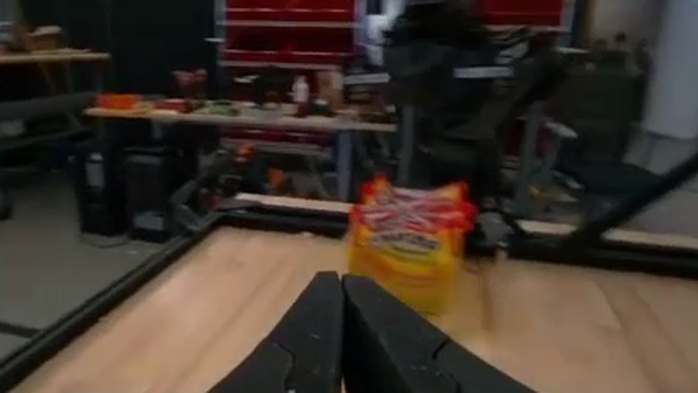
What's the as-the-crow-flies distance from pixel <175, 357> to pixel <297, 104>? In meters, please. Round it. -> It comes to 2.99 meters.
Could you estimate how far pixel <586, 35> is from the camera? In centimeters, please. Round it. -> Approximately 429 centimeters.
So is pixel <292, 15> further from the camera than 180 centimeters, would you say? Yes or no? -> yes
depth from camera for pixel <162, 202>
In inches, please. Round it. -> Approximately 128 inches.
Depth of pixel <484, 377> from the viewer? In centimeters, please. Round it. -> The camera is 7 centimeters from pixel <484, 377>.
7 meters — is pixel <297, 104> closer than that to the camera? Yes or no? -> yes
